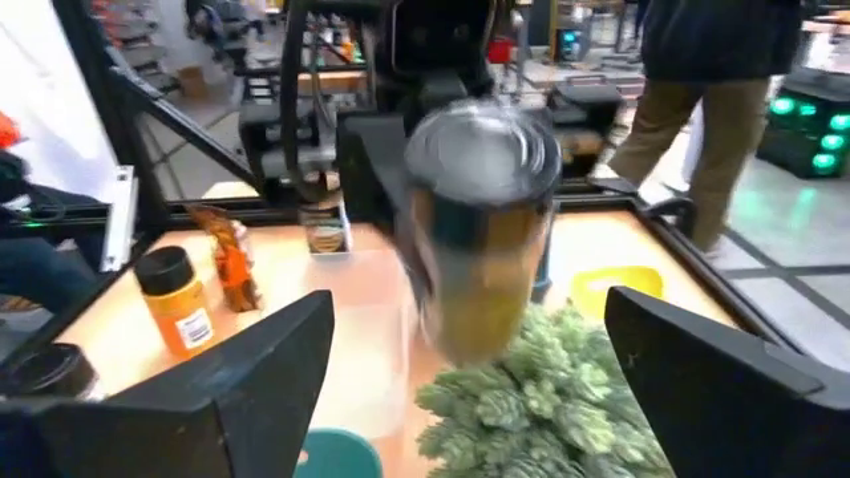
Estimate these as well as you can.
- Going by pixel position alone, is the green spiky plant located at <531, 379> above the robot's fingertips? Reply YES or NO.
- NO
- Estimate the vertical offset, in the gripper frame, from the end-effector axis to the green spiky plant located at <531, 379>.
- down: 3.6 in
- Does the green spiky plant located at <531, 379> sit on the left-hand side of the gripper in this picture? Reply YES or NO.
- NO
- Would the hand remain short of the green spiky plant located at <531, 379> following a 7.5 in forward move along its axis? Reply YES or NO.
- NO
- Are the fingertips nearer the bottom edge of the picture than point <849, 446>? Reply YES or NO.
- NO
